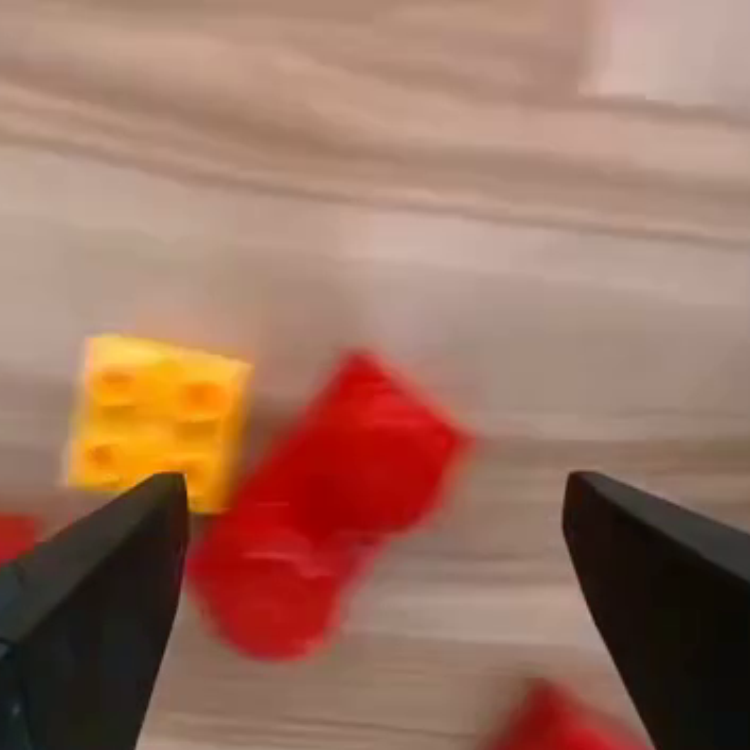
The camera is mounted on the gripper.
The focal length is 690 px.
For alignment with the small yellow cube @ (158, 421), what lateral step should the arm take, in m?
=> 0.043 left
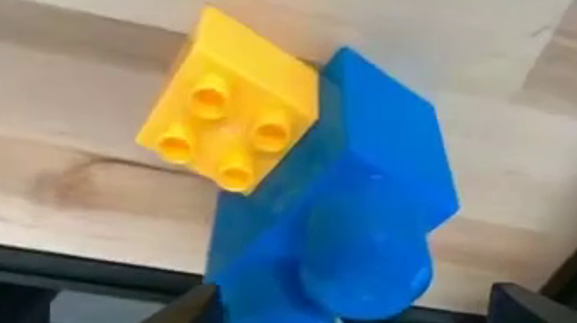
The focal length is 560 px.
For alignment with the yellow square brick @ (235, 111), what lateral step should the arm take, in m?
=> 0.027 left
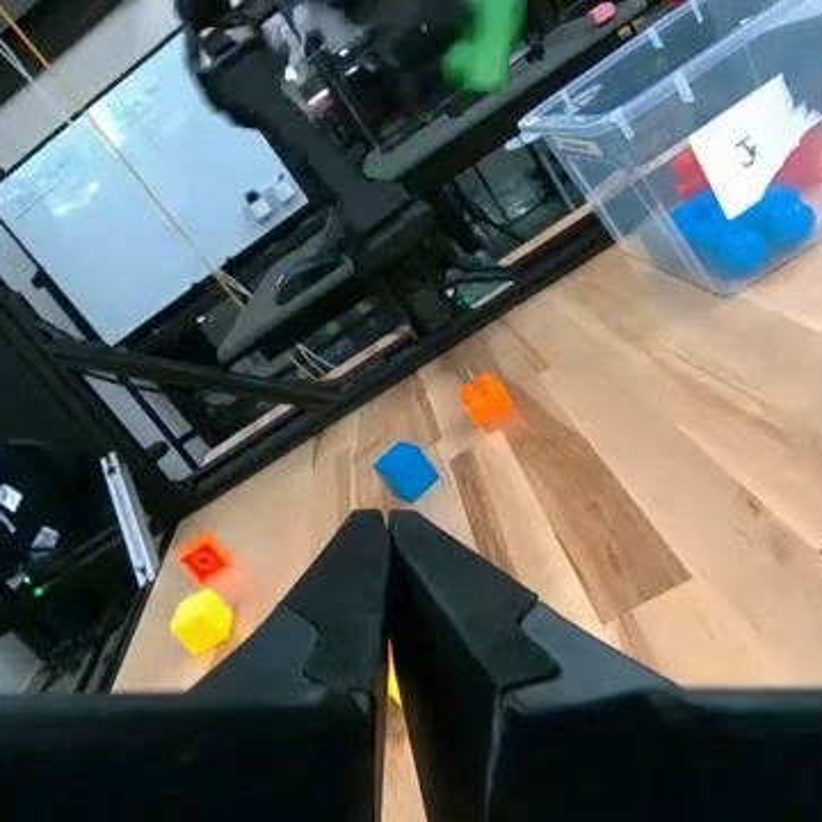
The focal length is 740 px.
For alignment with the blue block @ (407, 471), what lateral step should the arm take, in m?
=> 0.049 right
